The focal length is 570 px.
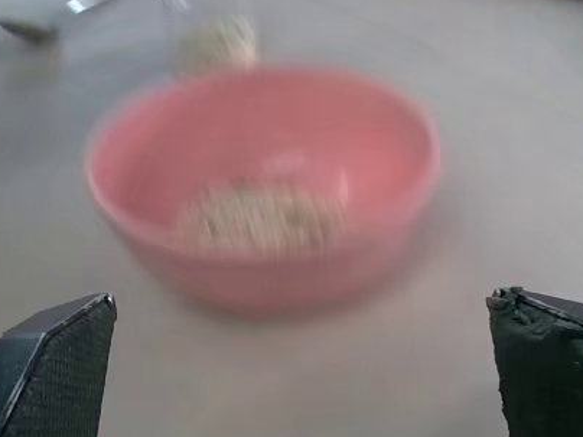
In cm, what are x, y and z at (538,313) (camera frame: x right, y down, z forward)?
(3.7, 1.4, 8.6)

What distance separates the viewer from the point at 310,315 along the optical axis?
0.201m

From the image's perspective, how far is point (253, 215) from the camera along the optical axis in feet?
0.800

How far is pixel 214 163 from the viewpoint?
26.6 cm

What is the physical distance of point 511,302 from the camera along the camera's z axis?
0.313 feet

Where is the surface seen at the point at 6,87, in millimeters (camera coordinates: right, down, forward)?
(-197, -91, 387)

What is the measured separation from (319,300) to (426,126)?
0.083 m

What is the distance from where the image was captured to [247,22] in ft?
1.250

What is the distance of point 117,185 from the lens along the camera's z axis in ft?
0.753

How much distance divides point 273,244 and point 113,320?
0.435 ft

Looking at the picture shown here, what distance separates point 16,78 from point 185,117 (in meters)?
0.211

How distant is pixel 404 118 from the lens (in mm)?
242

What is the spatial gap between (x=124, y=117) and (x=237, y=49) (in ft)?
0.515

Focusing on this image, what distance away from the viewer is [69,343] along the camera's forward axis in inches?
3.00

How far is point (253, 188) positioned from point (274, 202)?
0.046ft

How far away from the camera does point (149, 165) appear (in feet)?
0.808

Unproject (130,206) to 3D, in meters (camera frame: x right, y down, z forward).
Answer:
(-0.067, -0.005, 0.232)
